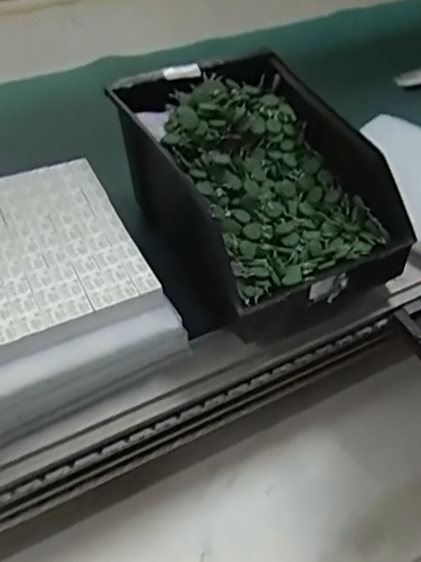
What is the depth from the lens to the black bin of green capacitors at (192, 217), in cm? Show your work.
Edges: (225, 60), (310, 324)
True size across the view ≈ 22.7 cm
Apparent size = sqrt((310 - 225)^2 + (324 - 60)^2) = 277 px
Focal length ≈ 590 px
Distance = focal length * true size / apparent size = 590 * 22.7 / 277 = 48.4 cm
